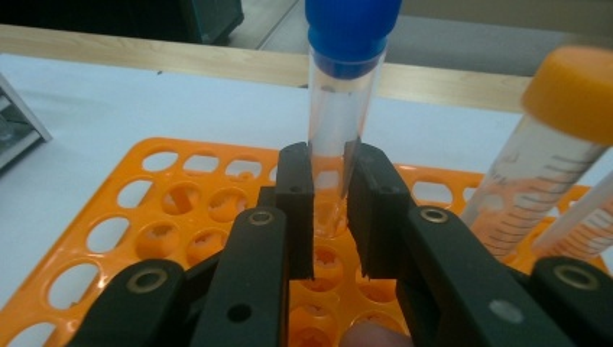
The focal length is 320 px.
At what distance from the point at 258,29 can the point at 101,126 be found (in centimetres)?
185.7

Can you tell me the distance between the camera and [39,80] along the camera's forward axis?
1.004ft

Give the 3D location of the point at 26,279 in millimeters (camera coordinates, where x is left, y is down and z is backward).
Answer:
(105, 40, -118)

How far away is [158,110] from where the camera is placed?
0.270 m

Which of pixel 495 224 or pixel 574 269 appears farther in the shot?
pixel 495 224

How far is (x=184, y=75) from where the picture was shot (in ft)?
1.005

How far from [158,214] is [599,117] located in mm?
145

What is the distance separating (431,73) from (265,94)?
18.6 cm

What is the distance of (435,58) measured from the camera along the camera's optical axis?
168.7 centimetres

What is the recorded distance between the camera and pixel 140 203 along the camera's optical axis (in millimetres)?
144

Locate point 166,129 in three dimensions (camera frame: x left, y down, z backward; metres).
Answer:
(0.112, -0.035, -0.252)

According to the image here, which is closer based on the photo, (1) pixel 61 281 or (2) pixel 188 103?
(1) pixel 61 281

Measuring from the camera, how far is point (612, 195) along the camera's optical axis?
0.095 m

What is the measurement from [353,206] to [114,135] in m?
0.231

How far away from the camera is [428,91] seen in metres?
0.315

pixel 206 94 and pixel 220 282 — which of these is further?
pixel 206 94

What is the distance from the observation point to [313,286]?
4.49 inches
